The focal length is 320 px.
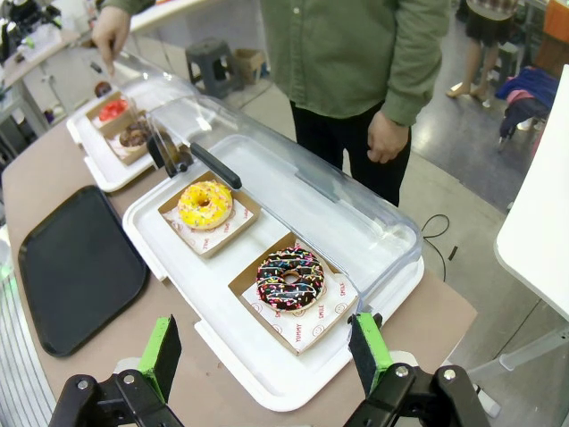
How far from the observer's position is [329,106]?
652mm

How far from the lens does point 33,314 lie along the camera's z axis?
464mm

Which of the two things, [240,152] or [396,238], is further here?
[240,152]

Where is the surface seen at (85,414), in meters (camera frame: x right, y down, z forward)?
(-0.058, 0.058, 0.068)

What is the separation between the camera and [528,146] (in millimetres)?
1652

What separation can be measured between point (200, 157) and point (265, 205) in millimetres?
93

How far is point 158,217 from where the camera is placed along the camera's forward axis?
1.804ft

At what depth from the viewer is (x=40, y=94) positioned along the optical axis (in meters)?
2.68

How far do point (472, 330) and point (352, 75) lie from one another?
1150 mm

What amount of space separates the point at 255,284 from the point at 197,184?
0.682 ft

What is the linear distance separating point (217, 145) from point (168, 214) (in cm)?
21.4

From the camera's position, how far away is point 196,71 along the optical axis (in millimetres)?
2641

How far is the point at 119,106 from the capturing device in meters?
0.78

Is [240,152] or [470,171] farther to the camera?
[470,171]

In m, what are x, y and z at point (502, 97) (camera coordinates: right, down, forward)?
(1.310, -0.704, 1.549)

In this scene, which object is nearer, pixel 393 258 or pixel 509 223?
pixel 393 258

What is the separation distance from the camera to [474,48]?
1.72m

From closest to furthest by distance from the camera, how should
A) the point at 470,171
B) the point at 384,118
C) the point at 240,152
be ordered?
1. the point at 240,152
2. the point at 384,118
3. the point at 470,171

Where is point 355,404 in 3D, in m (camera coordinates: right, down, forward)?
(0.087, 0.234, 0.344)

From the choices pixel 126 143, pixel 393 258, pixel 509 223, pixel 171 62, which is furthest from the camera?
pixel 171 62

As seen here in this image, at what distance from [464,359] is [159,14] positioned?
2.29 metres

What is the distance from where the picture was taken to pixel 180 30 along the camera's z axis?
9.944 ft

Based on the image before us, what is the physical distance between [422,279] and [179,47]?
11.411 ft
